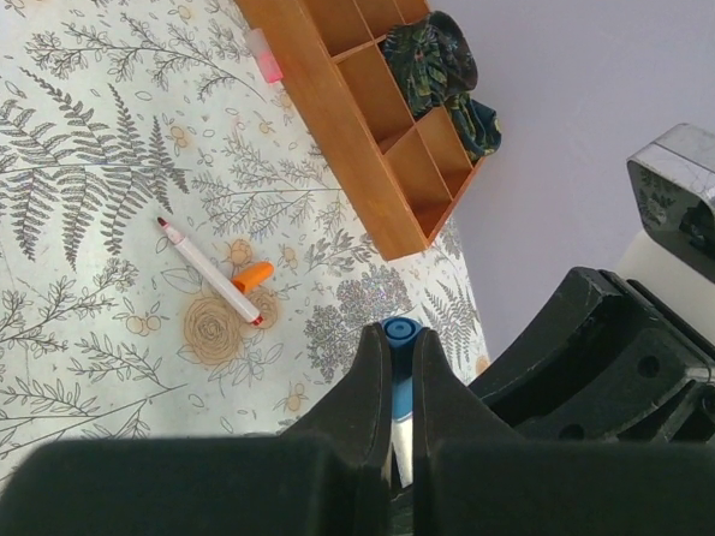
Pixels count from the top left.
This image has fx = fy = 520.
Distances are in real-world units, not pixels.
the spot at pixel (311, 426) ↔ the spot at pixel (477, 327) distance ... 55.0 cm
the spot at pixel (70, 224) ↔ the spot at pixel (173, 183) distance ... 6.8 cm
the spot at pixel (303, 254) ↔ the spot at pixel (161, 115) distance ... 13.3 cm
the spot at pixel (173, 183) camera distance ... 32.5 cm
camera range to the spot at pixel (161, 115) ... 33.1 cm
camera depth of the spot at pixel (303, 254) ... 40.0 cm
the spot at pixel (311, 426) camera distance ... 8.1 cm
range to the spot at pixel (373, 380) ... 10.3 cm
